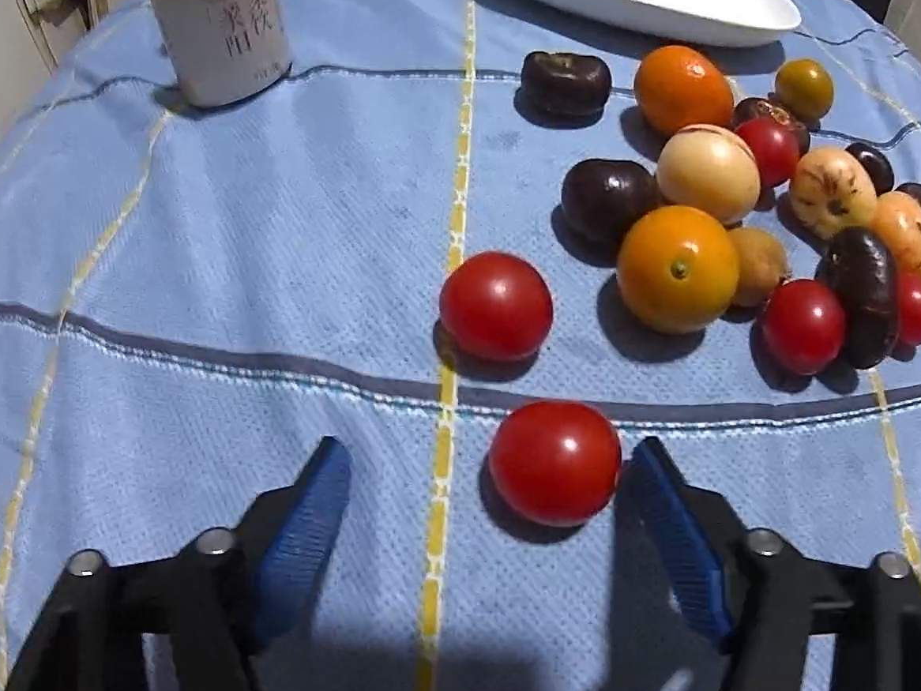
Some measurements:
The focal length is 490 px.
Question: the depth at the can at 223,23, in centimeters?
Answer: roughly 16.7 centimeters

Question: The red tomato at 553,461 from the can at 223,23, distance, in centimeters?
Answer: roughly 22.6 centimeters

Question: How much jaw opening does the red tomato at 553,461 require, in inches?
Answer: roughly 1.2 inches

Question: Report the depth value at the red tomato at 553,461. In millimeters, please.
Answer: roughly 100 millimeters

